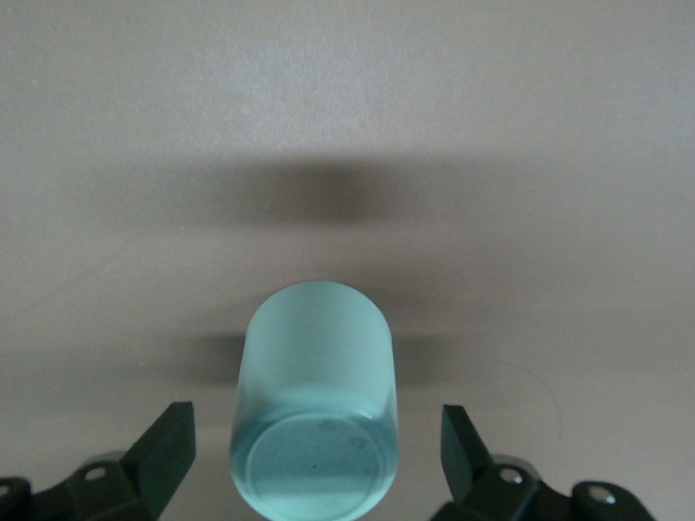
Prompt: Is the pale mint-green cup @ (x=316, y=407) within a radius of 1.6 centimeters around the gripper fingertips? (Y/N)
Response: N

